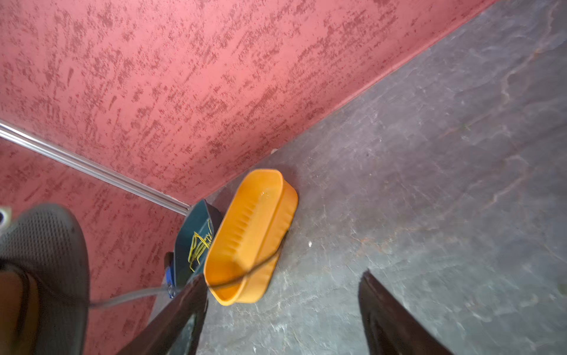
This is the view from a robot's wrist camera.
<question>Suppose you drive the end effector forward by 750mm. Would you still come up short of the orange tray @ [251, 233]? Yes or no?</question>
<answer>No.</answer>
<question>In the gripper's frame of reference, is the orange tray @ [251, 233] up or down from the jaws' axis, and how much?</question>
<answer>247mm down.</answer>
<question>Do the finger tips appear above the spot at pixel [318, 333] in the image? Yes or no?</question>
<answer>Yes.</answer>
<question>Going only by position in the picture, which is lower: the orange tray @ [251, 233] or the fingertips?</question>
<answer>The fingertips.</answer>
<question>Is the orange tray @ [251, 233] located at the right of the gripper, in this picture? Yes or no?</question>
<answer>No.</answer>
